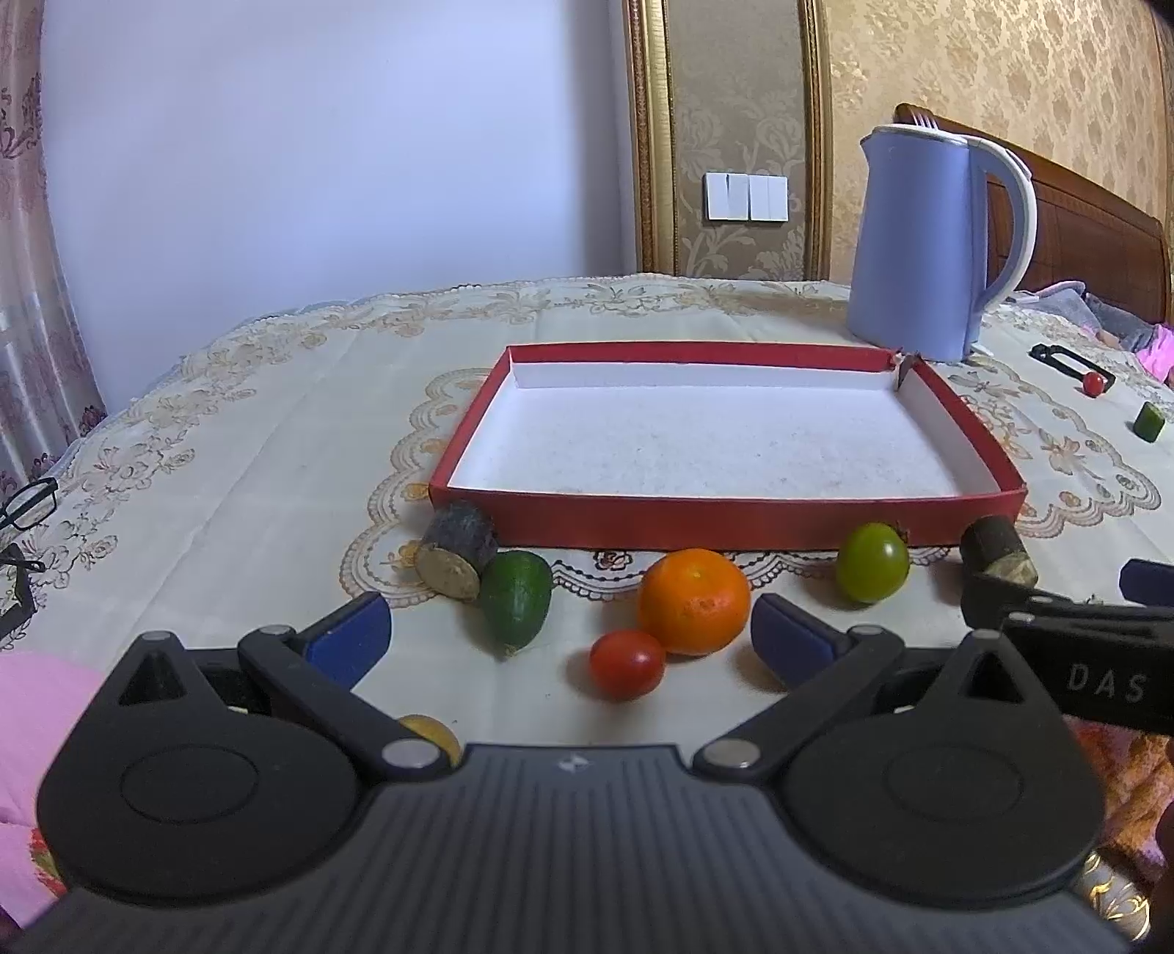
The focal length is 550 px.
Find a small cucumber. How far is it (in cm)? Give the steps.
Location: (515, 581)
Endpoints: (505, 649), (522, 550)
Span in pixels = √((522 - 505)² + (649 - 550)²) = 100 px
Real span ≈ 3.9 cm
Distance = focal length · real span / span in pixels = 550 · 3.9 / 100 = 21.4 cm
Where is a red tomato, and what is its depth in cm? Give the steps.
Location: (625, 660)
Endpoints: (589, 665), (665, 665)
Span in pixels = 665 - 589 = 76 px
Real span ≈ 2.6 cm
Distance = focal length · real span / span in pixels = 550 · 2.6 / 76 = 18.8 cm
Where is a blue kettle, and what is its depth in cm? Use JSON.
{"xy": [919, 296], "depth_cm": 42.2}
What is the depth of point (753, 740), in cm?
6.2
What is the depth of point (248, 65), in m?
0.662
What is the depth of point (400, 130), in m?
0.800
